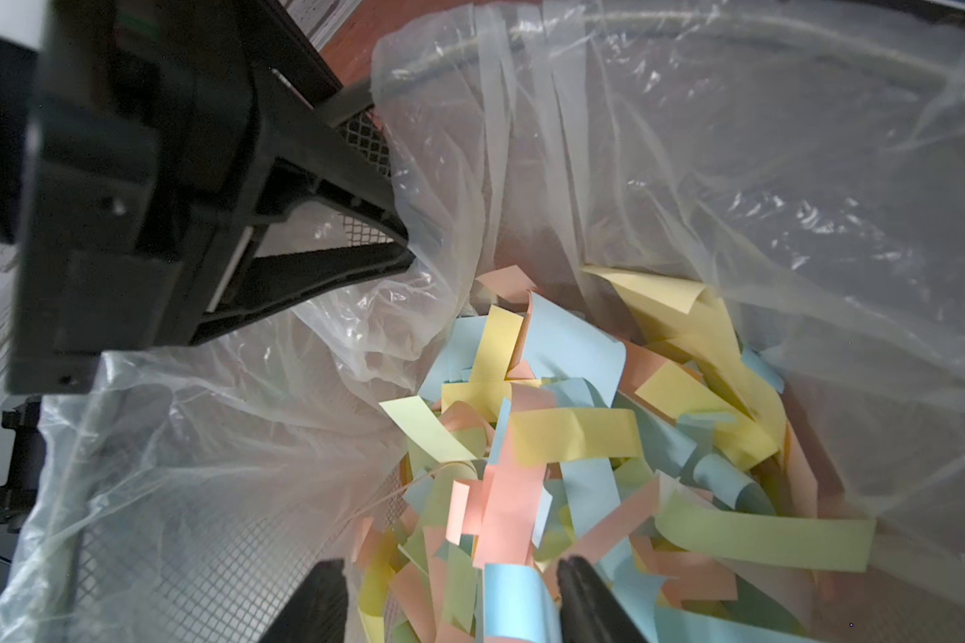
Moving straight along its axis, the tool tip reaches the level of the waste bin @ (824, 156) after 40mm.
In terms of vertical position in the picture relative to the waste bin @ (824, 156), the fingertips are further down.
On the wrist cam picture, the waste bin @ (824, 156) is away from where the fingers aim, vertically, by 75mm up.
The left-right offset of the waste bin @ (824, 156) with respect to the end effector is 78mm right.
